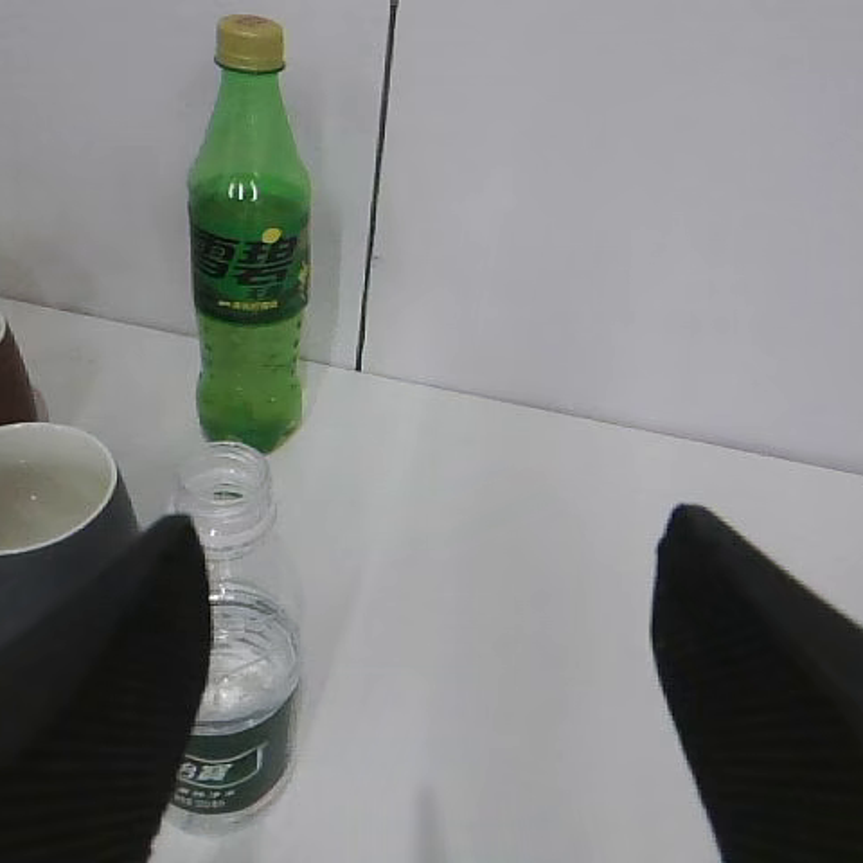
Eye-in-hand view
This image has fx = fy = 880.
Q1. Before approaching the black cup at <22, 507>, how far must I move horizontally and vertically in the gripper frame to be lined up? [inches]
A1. left: 7.2 inches, down: 5.4 inches

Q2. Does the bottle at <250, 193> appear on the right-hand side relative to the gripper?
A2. no

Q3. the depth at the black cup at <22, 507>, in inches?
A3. 15.8 inches

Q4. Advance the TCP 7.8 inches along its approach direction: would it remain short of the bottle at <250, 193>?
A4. yes

